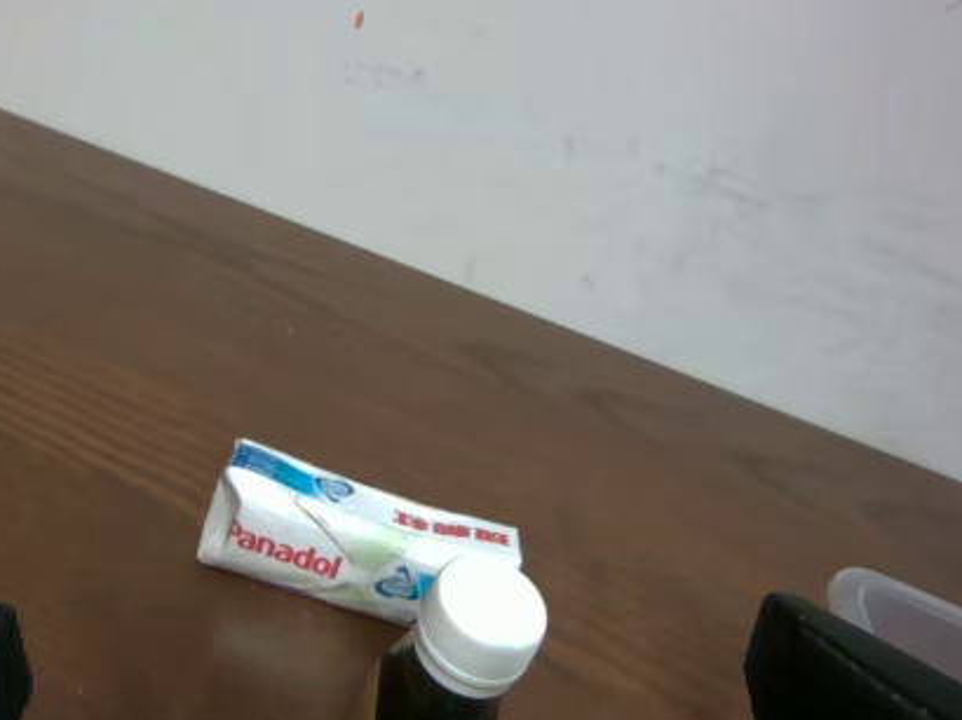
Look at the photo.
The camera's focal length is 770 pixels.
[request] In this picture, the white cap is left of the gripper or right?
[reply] Right.
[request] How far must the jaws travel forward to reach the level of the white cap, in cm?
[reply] Approx. 6.6 centimetres.
